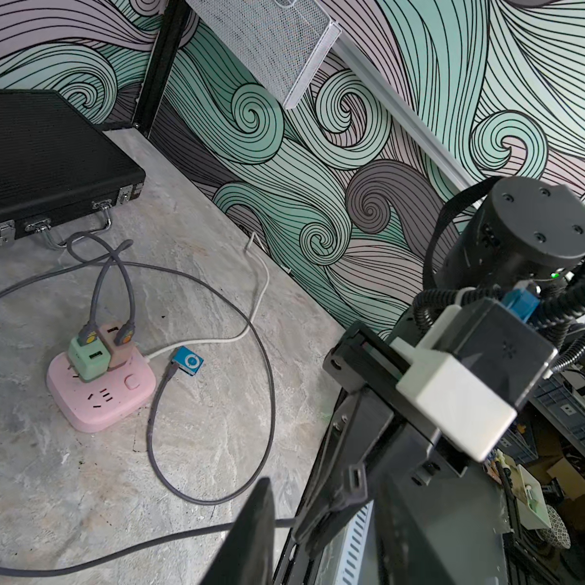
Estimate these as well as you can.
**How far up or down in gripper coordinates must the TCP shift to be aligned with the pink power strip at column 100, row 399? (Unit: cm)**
down by 18.8

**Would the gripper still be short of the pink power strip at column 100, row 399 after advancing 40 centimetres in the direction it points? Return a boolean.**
False

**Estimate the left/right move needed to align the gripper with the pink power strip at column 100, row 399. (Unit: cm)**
left by 26.7

